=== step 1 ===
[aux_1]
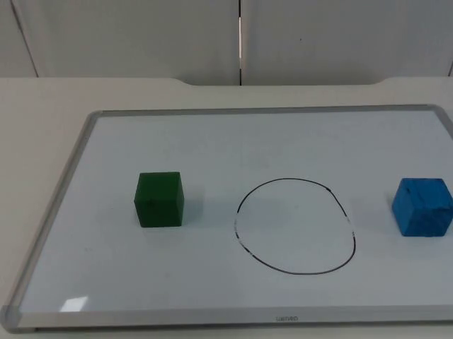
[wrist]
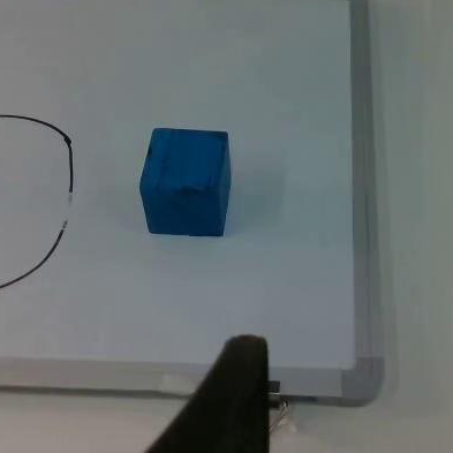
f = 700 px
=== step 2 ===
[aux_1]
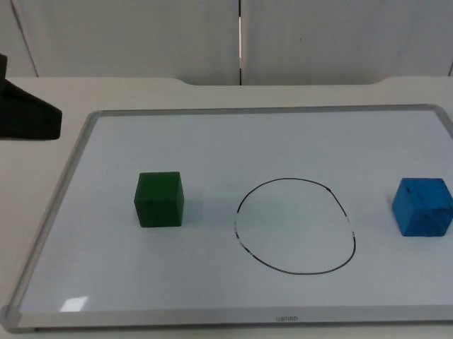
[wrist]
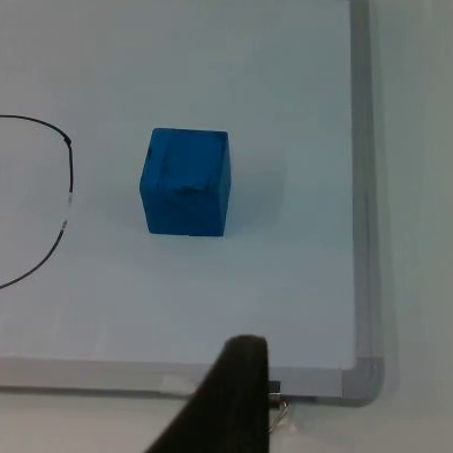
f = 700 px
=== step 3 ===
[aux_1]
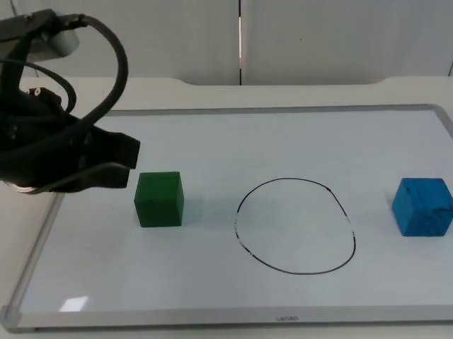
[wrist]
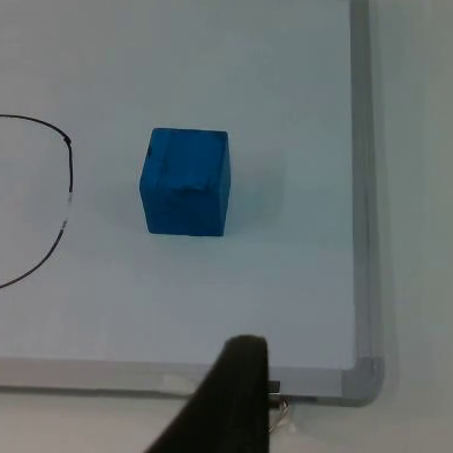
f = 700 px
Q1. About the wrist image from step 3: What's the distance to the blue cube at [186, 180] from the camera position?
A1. Somewhere near 427 millimeters.

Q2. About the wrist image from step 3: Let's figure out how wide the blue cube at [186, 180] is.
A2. I'd say 58 millimeters.

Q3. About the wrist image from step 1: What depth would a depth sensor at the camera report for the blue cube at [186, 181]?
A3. Looks like 427 millimeters.

